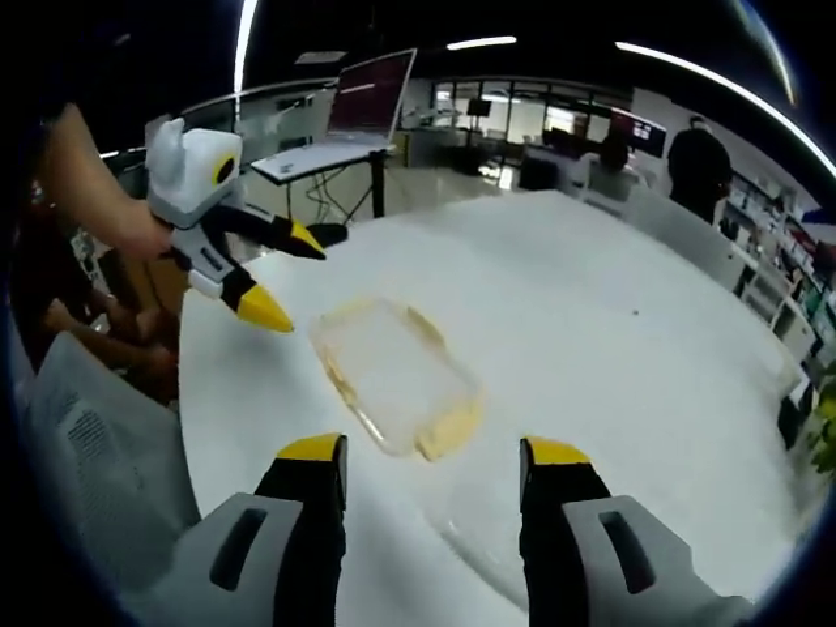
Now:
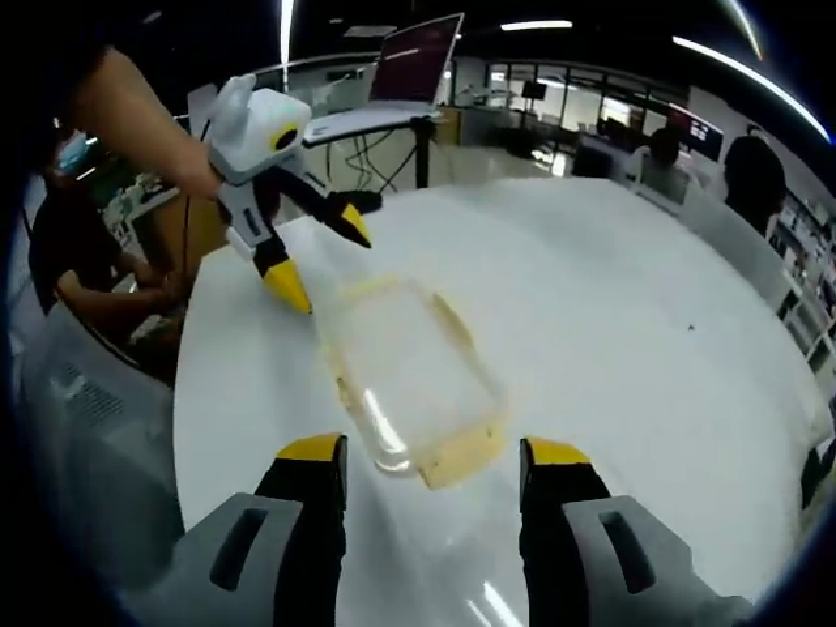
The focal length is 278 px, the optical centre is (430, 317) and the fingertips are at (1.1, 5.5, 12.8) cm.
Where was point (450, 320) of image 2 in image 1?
[424, 328]
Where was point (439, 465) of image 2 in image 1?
[429, 447]
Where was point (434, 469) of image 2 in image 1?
[426, 450]
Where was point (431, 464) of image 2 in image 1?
[423, 446]
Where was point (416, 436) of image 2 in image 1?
[406, 427]
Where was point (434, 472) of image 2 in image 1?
[426, 452]
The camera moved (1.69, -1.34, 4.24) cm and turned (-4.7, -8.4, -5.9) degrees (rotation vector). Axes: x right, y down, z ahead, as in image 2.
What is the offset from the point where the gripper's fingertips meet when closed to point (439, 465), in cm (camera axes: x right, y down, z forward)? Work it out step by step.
Match in image 1: (429, 447)
Lens distortion: too large to triangulate
Estimated depth ≈ 16.0 cm
Right of the camera ≈ 0.6 cm
Down from the camera ≈ 9.5 cm
From the fingertips = (right, down, depth) − fingertips = (0.6, 9.5, 16.0) − (1.1, 5.5, 12.8) = (-0.5, 4.0, 3.2) cm
Between the fingers? no
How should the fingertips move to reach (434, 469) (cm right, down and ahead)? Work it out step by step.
Match in image 1: (426, 450)
Lens distortion: too large to triangulate
Estimated depth ≈ 15.8 cm
Right of the camera ≈ 0.2 cm
Down from the camera ≈ 9.7 cm
From the fingertips = (right, down, depth) − fingertips = (0.2, 9.7, 15.8) − (1.1, 5.5, 12.8) = (-0.9, 4.2, 3.0) cm
Between the fingers? no
